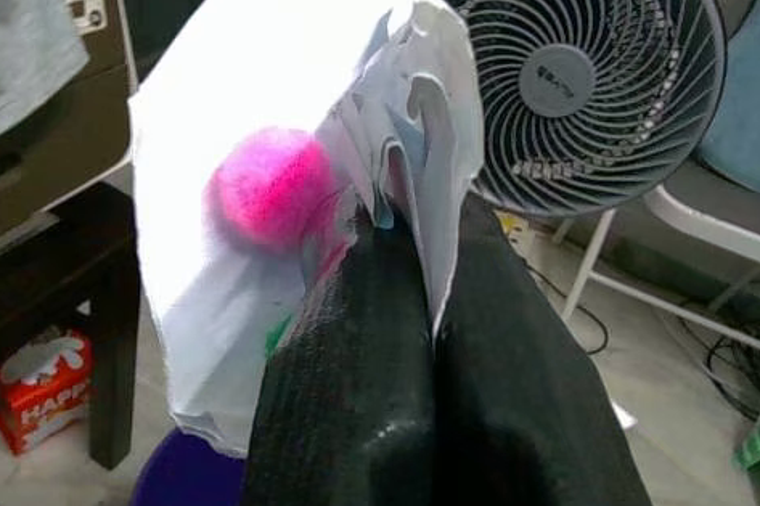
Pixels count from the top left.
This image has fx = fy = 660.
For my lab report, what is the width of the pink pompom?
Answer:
22 mm
